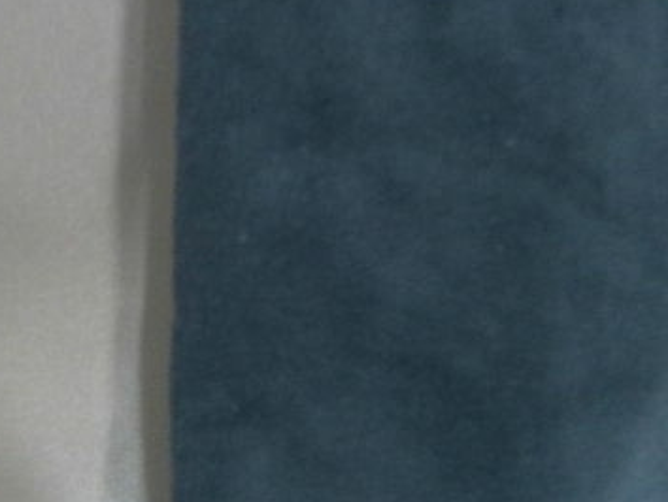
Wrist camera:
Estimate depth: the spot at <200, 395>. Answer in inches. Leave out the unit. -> 6.1
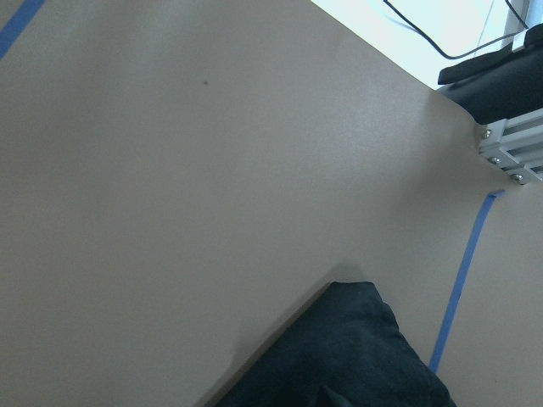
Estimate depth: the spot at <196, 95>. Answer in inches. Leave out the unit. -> 11.4
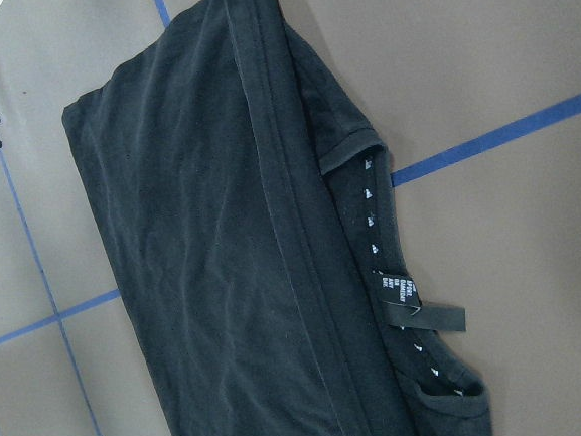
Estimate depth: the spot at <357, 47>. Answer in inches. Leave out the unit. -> 12.5
